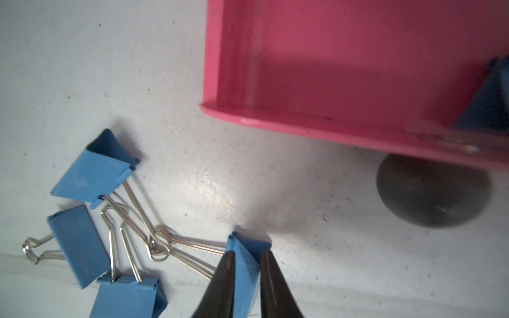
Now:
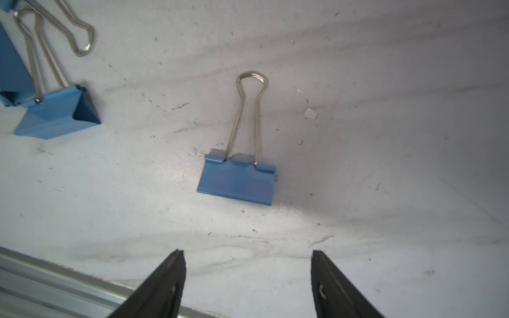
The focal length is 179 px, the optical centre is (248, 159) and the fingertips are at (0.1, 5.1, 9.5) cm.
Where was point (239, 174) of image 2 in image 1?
out of view
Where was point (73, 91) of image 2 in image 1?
[150, 290]
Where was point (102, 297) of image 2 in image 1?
out of view
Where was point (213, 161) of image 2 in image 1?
out of view
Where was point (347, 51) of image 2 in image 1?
out of view
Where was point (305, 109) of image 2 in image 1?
out of view
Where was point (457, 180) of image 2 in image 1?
out of view
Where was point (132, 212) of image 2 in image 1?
out of view
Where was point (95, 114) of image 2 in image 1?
[165, 299]
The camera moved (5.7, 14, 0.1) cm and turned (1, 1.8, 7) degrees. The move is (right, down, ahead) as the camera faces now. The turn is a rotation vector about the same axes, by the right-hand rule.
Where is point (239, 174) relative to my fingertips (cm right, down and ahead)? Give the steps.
Same point in image 1: out of view, so can't triangulate
Estimated depth: about 12.1 cm
Right of the camera = (x - centre x) * depth / focal length = (239 - 248) * 12.1 / 179 = -0.6 cm
Down from the camera = (y - centre y) * depth / focal length = (174 - 159) * 12.1 / 179 = 1.0 cm
From the fingertips = (right, down, depth) - fingertips = (-0.6, 1.0, 12.1) - (0.1, 5.1, 9.5) = (-0.7, -4.1, 2.6) cm
Between the fingers? no
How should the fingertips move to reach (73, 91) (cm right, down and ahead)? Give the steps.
Same point in image 1: (150, 290)
Lens distortion: small
Corrected for the turn = (150, 290) rotated by (-1, -1.8, -7) degrees = (159, 309)
Parallax in y = 309 - 91 = 218 px
Pixels from centre = 309 - 159 = 150 px
Depth = (focal length * move down - pixels from centre * move ahead) / parallax = (179 * 14 - 150 * 0.1) / 218 = (2506 - 15) / 218 = 2491 / 218 = 11.4 cm
Right of the camera: about -11.2 cm
Down from the camera: about -4.1 cm
From the fingertips = (right, down, depth) - fingertips = (-11.2, -4.1, 11.4) - (0.1, 5.1, 9.5) = (-11.3, -9.2, 1.9) cm
Between the fingers? no
